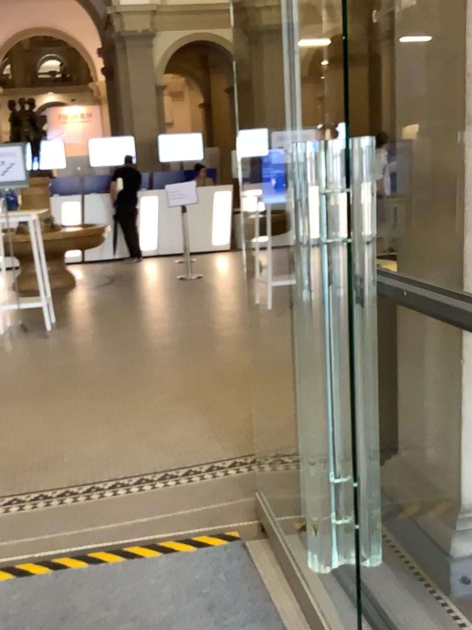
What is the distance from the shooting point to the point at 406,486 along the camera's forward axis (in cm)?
310

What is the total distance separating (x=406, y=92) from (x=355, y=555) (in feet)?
5.40

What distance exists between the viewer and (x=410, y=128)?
287 cm

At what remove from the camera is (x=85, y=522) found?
341cm

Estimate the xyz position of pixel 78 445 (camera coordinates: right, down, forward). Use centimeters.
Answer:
(-89, 74, 435)

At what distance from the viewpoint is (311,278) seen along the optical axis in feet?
6.62

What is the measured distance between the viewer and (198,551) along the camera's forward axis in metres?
3.08

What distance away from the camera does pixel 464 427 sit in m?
2.66

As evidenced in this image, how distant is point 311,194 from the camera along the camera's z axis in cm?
198

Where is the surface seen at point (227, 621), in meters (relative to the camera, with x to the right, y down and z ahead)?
(-0.03, 1.03, 2.57)

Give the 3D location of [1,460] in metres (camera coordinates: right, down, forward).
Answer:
(-1.28, 0.79, 4.20)

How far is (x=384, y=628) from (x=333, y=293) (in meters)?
1.17

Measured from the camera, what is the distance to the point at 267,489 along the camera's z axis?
3658mm

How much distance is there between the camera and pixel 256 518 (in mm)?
3353

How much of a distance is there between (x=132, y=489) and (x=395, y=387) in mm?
1374
